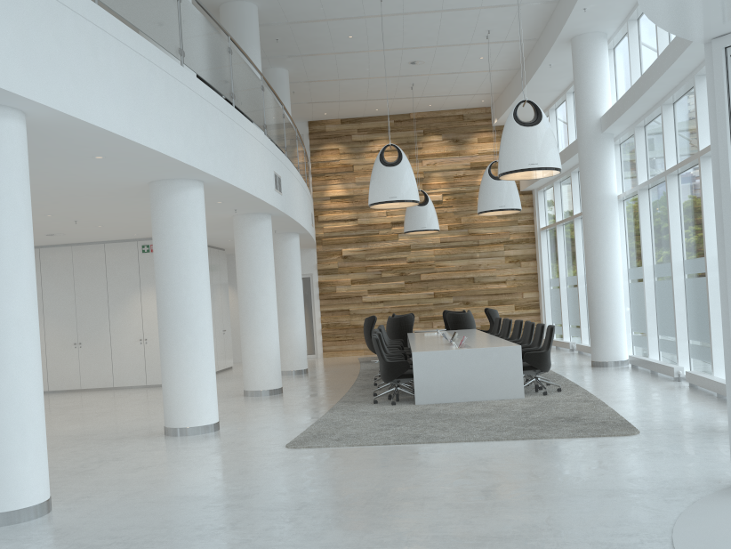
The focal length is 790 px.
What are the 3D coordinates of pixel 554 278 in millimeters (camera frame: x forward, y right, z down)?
(21072, 5064, 122)

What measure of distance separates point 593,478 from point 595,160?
9.60 meters

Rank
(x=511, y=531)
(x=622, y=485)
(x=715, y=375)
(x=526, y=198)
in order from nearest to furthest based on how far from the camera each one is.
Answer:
(x=511, y=531) < (x=622, y=485) < (x=715, y=375) < (x=526, y=198)

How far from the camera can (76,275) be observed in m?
16.5

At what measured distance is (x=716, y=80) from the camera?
5.48 m

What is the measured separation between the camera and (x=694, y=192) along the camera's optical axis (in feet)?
37.4

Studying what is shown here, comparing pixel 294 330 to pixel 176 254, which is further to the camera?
pixel 294 330

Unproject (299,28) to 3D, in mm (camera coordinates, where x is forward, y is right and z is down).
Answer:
(15028, -1243, -4625)

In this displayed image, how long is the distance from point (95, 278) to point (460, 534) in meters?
13.3

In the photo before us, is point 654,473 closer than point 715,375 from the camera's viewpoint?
Yes

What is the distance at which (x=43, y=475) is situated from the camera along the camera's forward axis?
6007 millimetres

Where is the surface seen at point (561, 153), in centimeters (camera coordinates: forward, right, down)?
(1779, 441, -272)

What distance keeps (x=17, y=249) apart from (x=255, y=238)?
295 inches

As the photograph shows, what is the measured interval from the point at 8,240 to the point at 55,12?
1854mm

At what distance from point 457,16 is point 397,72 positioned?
3.52m

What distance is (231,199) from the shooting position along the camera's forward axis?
11660mm

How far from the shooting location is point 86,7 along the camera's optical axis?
6761mm

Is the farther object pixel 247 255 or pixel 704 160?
pixel 247 255

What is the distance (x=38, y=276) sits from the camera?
16.6m

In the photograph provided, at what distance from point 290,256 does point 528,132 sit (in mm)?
7721

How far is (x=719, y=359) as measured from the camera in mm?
10457

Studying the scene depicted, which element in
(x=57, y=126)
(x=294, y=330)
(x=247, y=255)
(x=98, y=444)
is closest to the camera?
(x=57, y=126)

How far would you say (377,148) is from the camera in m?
22.3
